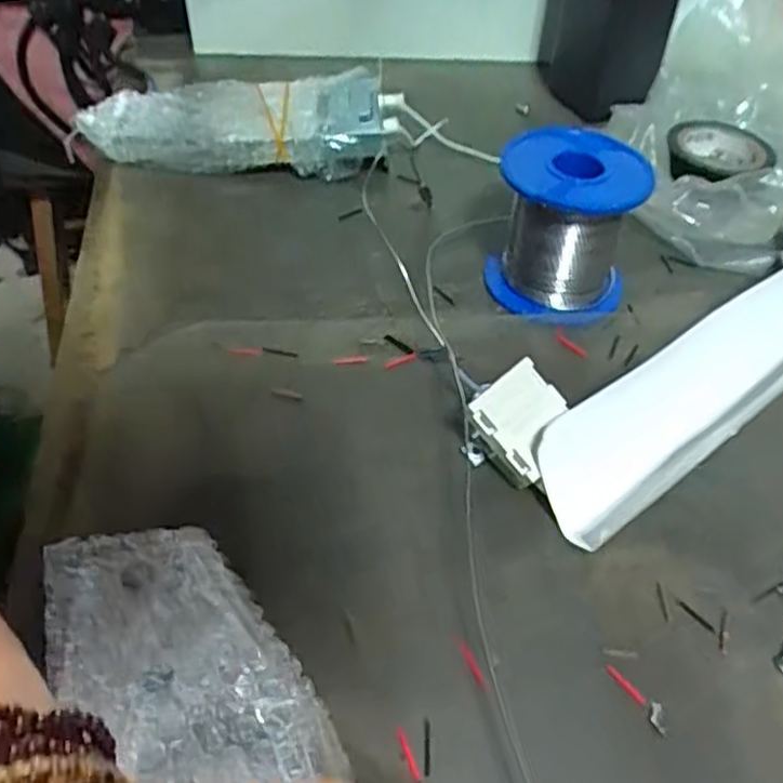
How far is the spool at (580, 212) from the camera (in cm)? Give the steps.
Endpoints: (585, 128), (557, 321)
Physical size ≈ 8.8 cm
Apparent size = sqrt((585 - 557)^2 + (321 - 128)^2) = 195 px
Focal length ≈ 750 px
Depth = focal length * physical size / apparent size = 750 * 8.8 / 195 = 33.8 cm
